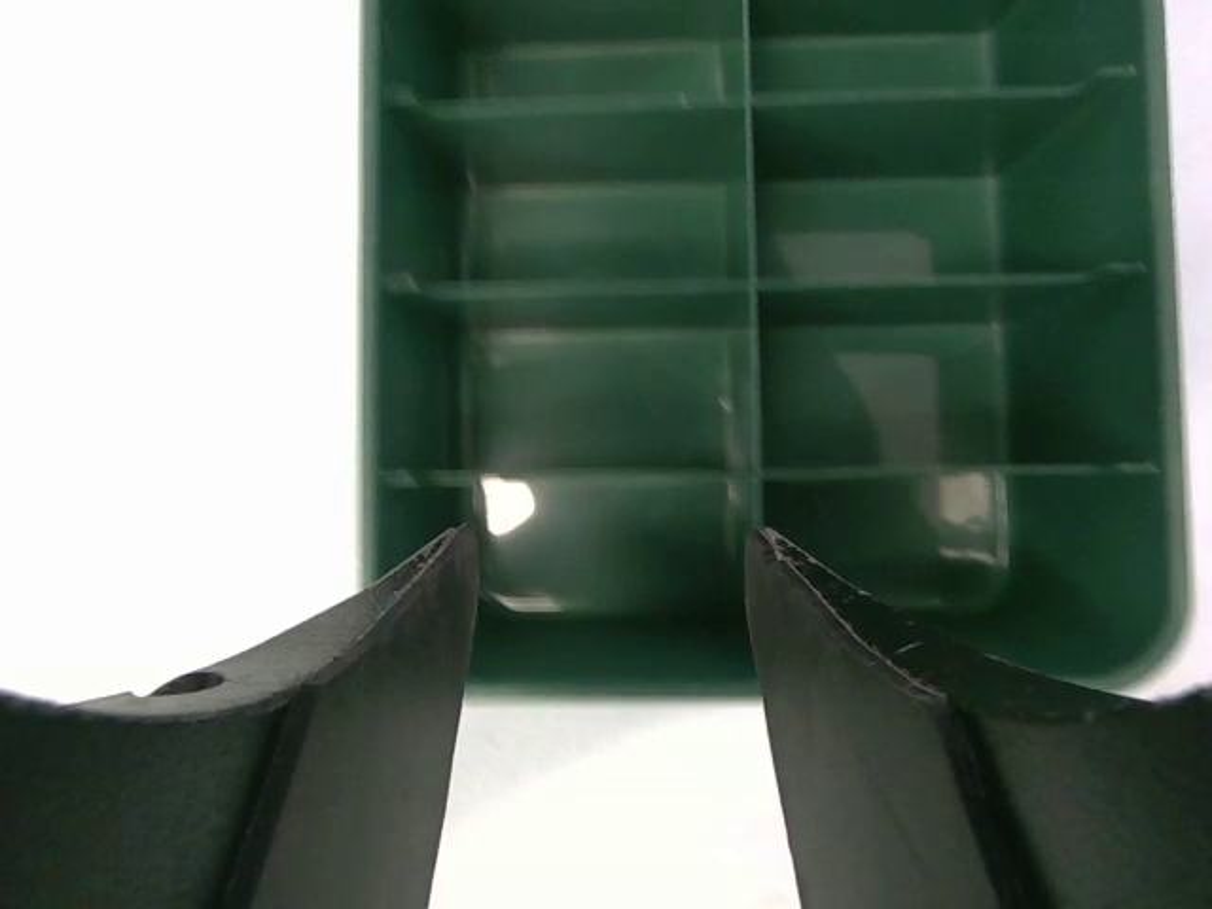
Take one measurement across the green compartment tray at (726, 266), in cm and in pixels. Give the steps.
Real size ~ 23.8 cm
Opposite edges: (366, 346), (1175, 346)
Size in pixels = 1175 - 366 = 809 px
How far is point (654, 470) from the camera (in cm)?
29.7
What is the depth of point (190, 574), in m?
0.305
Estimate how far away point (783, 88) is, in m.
0.302
